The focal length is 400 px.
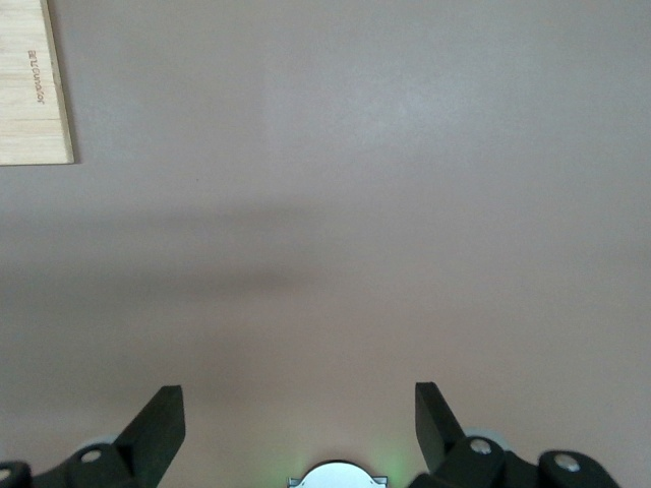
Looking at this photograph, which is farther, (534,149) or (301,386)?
(301,386)

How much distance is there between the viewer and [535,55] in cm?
55.8

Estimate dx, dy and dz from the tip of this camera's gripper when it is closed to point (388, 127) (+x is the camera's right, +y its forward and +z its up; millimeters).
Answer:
(100, 420, 235)

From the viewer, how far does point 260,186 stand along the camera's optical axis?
607 millimetres

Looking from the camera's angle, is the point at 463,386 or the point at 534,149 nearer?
the point at 534,149

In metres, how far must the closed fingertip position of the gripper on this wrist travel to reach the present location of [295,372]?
0.544

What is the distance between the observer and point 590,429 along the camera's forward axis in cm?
70.1

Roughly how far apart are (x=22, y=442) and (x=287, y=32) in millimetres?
854

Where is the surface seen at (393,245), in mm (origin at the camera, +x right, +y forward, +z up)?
(103, 626, 0)

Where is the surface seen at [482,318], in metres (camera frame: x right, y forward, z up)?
(0.258, 0.654, -0.122)

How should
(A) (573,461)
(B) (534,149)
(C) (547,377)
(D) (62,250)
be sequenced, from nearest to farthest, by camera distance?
(A) (573,461)
(B) (534,149)
(D) (62,250)
(C) (547,377)

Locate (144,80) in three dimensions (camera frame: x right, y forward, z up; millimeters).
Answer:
(-269, 573, 242)

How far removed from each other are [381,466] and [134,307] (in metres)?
0.527

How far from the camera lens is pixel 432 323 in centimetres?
65.7

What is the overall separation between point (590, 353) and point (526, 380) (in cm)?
11.6

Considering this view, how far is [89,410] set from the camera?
2.311 ft

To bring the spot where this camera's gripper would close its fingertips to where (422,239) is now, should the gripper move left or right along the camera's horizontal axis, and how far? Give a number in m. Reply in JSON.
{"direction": "right", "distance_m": 0.160}

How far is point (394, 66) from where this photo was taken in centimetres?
56.4

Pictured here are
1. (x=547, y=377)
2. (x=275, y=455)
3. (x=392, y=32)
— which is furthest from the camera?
(x=275, y=455)

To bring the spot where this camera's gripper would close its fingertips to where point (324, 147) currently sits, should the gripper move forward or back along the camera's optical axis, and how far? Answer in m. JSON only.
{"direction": "forward", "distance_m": 0.429}

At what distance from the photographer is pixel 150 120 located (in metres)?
0.586

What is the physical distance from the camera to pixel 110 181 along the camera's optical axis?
0.608m

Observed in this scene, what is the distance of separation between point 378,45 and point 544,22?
0.767 feet

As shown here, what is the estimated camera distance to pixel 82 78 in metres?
0.572

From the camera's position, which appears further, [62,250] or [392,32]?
[62,250]

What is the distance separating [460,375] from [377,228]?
0.300 meters

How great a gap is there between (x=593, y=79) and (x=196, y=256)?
2.145ft
